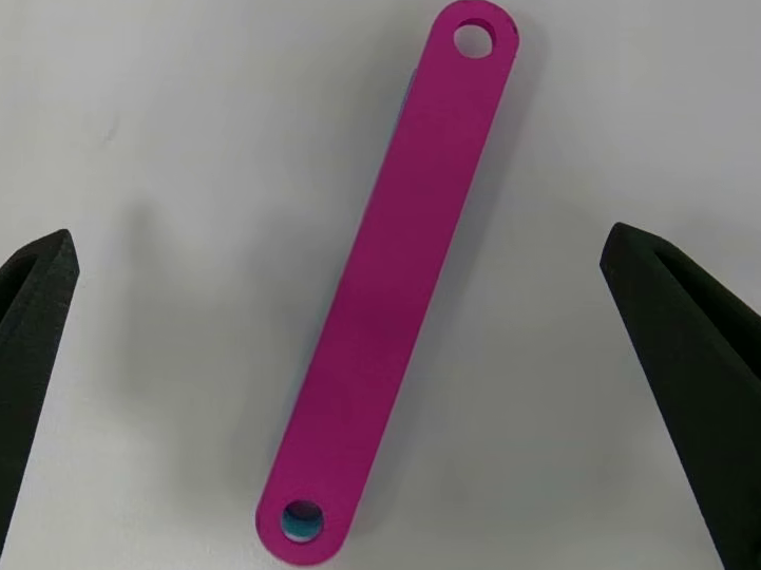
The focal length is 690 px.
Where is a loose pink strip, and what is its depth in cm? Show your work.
Location: (393, 283)
Edges: (287, 563), (490, 2)
Span in the image = sqrt((490 - 287)^2 + (563 - 2)^2) = 597 px
True span: about 13.2 cm
Distance from the camera = focal length * true span / span in the image = 690 * 13.2 / 597 = 15.3 cm
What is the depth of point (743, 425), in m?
0.086
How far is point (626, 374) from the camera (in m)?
0.160
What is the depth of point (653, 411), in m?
0.159
